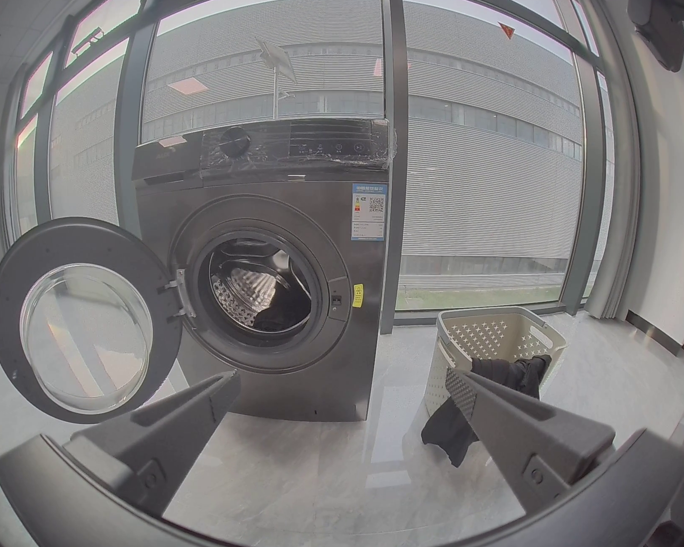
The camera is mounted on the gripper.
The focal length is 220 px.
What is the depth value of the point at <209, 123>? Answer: The picture puts the point at <209, 123> at a depth of 34.4 inches.
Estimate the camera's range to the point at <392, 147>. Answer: The depth of the point at <392, 147> is 14.8 inches.
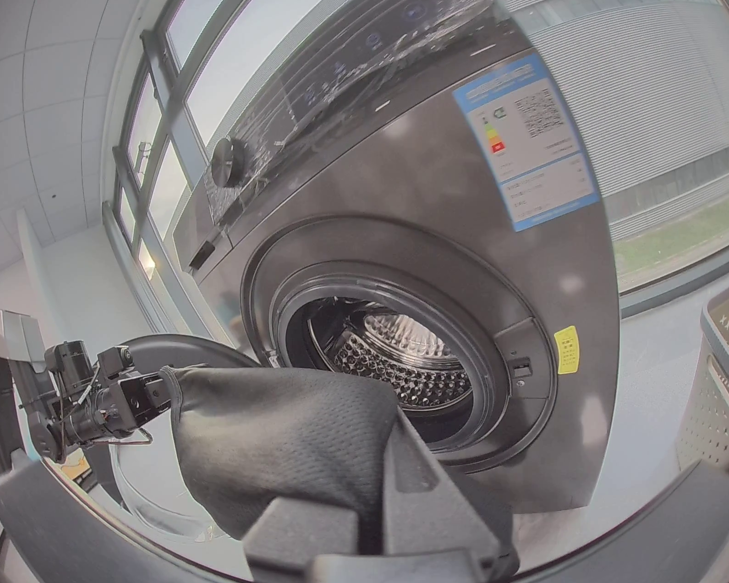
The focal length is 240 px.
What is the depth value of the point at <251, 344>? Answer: The picture puts the point at <251, 344> at a depth of 16.2 inches.
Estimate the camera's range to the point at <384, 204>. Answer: The depth of the point at <384, 204> is 7.4 inches.
